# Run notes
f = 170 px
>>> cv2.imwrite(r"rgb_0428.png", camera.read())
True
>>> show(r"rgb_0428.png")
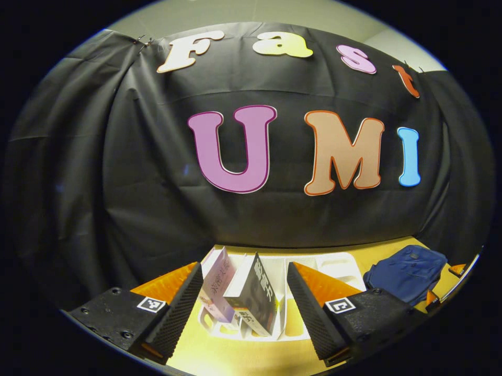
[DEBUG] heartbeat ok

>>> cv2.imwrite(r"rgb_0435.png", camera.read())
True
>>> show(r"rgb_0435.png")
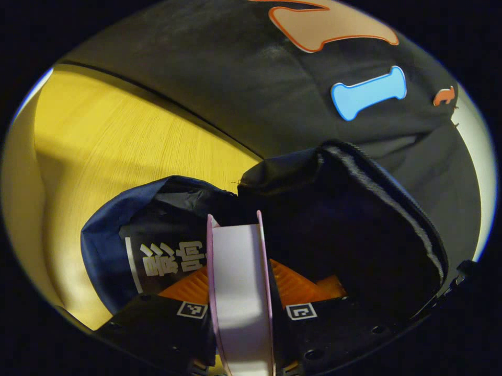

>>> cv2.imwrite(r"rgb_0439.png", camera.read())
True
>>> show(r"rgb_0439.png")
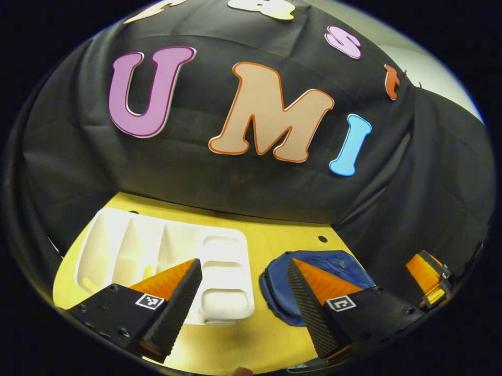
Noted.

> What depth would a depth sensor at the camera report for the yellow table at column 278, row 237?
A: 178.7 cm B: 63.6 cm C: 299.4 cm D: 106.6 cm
B
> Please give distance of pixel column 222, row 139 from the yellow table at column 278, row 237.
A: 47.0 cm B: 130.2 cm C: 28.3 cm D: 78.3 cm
A
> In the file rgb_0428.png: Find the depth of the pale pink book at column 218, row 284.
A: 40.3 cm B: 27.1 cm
B
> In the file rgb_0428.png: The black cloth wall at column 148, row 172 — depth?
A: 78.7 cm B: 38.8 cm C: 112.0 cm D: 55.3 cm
D
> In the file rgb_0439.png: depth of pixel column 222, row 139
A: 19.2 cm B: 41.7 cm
B
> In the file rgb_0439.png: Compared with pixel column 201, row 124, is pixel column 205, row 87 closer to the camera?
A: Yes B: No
A
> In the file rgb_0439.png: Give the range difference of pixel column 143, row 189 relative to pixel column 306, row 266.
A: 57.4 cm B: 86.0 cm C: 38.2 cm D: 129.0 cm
C
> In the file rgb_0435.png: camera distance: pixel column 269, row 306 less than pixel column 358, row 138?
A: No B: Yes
B
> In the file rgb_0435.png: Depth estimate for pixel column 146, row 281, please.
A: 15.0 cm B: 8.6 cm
A
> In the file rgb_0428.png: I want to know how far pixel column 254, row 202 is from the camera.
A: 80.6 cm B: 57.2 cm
B
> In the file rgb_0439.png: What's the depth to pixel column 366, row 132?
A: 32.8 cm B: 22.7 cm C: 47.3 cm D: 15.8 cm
C
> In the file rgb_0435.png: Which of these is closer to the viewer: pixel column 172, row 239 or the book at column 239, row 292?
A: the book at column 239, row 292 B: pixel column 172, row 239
A
